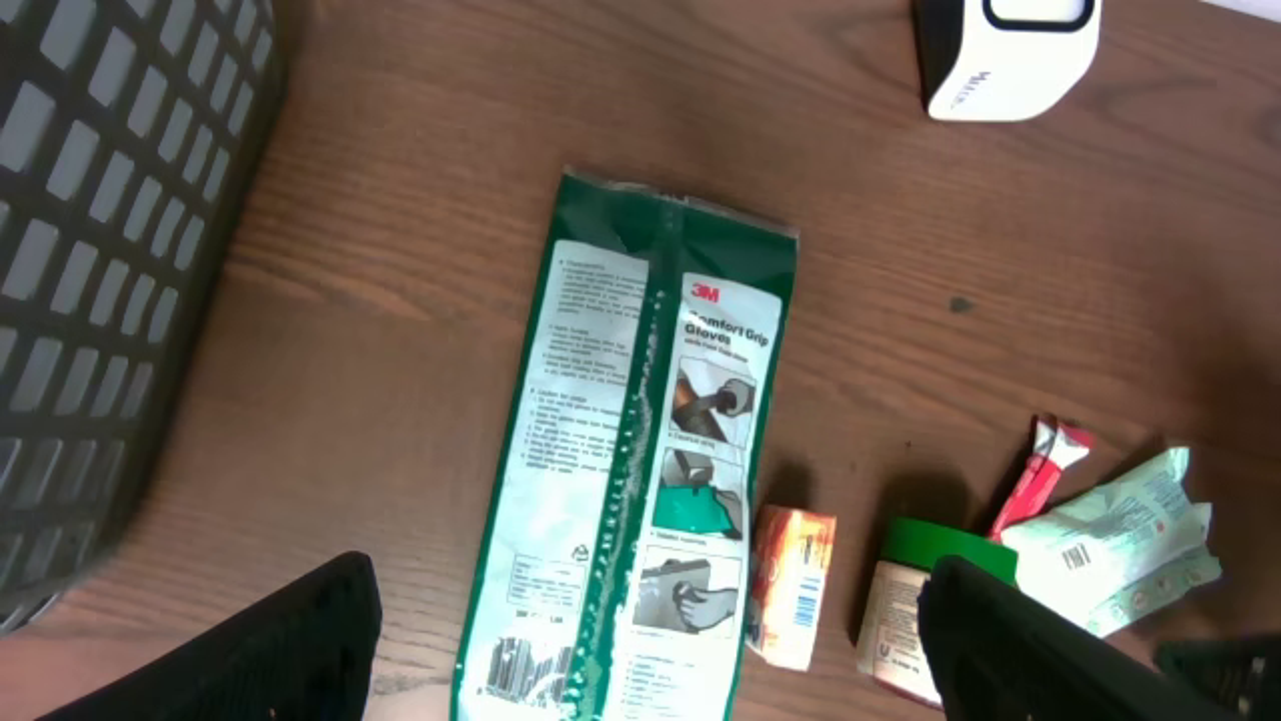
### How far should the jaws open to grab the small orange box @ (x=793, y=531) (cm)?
My estimate is 3.3 centimeters.

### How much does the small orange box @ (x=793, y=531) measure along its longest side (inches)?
Around 2.9 inches long.

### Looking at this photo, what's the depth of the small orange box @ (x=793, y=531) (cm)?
The depth is 32.3 centimeters.

